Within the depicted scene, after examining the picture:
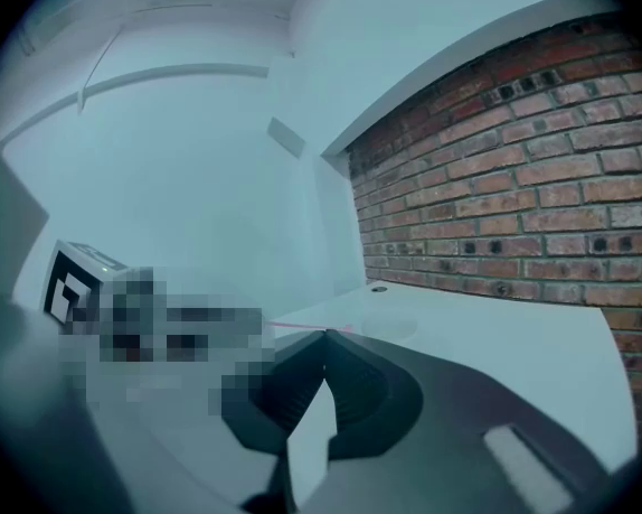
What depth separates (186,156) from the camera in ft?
2.040

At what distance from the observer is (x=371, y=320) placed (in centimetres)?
44.0

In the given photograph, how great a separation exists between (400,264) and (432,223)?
213 mm

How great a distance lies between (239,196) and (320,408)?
2.745ft

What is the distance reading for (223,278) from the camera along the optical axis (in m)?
0.717

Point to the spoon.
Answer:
(304, 328)

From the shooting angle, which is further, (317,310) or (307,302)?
(307,302)

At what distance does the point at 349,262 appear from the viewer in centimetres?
82.9

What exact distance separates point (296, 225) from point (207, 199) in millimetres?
450

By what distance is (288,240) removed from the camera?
840 millimetres

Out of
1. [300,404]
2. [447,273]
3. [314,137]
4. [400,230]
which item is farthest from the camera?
[314,137]

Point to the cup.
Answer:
(393, 328)

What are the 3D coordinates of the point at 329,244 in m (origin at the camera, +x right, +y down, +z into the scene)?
(0.039, -0.058, 0.790)

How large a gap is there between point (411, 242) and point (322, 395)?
0.565 metres

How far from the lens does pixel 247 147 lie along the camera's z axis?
74.8 cm

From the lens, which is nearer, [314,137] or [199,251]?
[199,251]

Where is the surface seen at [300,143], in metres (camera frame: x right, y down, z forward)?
(-0.110, -0.574, 0.762)

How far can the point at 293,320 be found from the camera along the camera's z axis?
0.530 meters

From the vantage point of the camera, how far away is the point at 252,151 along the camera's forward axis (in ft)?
2.487
